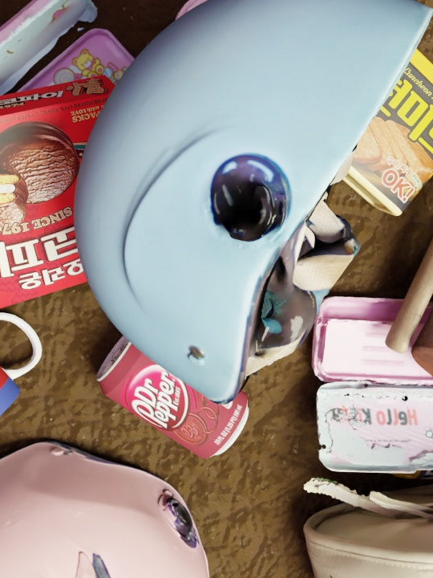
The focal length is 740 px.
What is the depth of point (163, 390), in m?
0.557
